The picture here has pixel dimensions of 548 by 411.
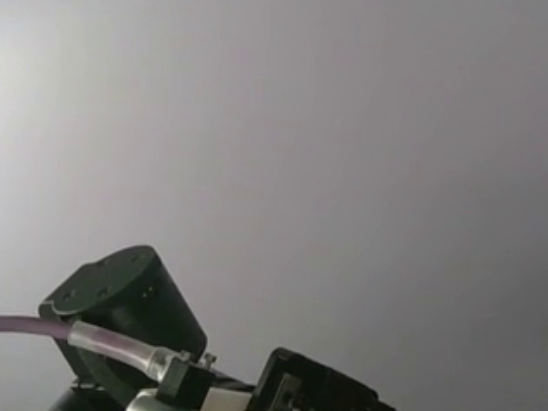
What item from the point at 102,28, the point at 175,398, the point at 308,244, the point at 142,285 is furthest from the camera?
the point at 308,244

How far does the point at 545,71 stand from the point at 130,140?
50.9cm

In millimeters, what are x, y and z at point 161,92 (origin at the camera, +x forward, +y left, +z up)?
(764, 123, 125)

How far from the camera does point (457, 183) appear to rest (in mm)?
825

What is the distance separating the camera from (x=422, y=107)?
806 millimetres

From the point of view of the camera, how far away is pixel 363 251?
82.0cm

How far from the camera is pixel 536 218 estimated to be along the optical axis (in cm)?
84.5

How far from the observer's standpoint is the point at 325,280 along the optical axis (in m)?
0.819

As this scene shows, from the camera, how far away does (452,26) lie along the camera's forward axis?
2.618 ft

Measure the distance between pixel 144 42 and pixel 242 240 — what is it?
0.813ft

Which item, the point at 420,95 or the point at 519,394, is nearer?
the point at 420,95

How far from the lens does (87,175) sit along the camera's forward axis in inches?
30.18

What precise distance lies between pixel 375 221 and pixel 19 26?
45.1 centimetres

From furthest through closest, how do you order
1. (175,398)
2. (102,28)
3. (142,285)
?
(102,28) > (142,285) > (175,398)

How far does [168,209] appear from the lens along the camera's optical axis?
0.783m

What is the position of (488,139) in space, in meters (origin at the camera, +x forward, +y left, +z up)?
(0.822, -0.266, 0.082)

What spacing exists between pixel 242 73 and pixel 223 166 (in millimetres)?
108

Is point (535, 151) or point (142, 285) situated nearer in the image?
point (142, 285)

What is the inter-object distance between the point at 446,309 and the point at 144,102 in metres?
0.445

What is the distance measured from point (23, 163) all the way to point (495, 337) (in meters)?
0.609

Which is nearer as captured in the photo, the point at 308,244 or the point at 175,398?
the point at 175,398

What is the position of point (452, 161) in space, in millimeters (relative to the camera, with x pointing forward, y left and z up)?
(819, -219, 54)

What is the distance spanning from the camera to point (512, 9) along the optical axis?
0.806 metres
